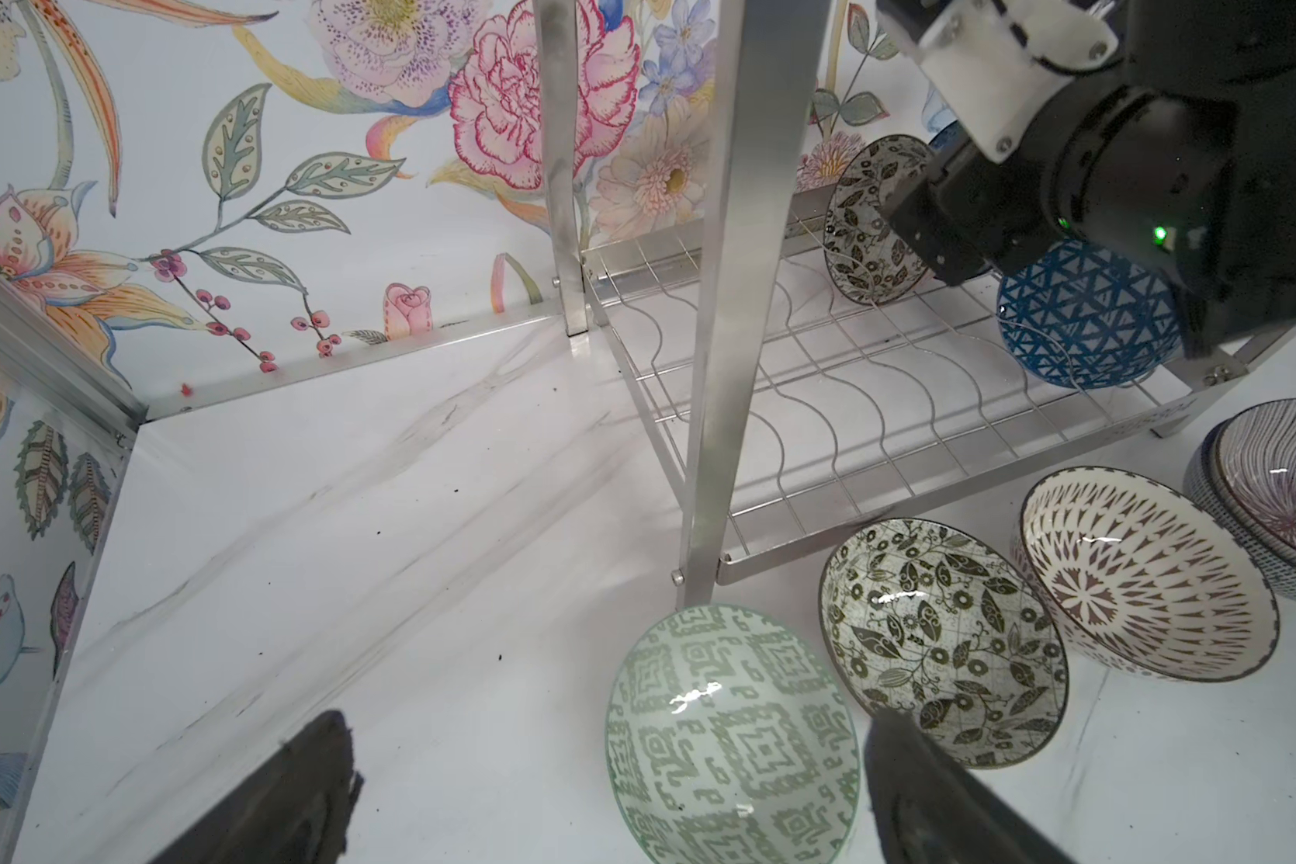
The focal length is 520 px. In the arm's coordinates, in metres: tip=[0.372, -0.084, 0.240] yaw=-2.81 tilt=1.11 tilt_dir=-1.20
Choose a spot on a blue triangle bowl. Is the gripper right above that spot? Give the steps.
Blue triangle bowl: at (1081, 321)
Where the gripper would land: (634, 817)
Error right in the image ~ 0.320 m
Error up in the image ~ 0.262 m
Image right, in the arm's axes = (cos(yaw), sin(yaw)) = (cos(-2.81), sin(-2.81)) = (-0.946, -0.326)
Image up, in the arm's axes = (-sin(yaw), cos(yaw)) = (0.326, -0.946)
Move = error right * image right + error up * image up = 0.320 * (-0.946, -0.326) + 0.262 * (0.326, -0.946) = (-0.217, -0.352) m
Target = tip + move = (0.372, -0.084) + (-0.217, -0.352) = (0.155, -0.436) m
Length of the move = sqrt((-0.217)**2 + (-0.352)**2) = 0.414 m
Lined up (within 0.02 m)? 0.414 >= 0.02, so no
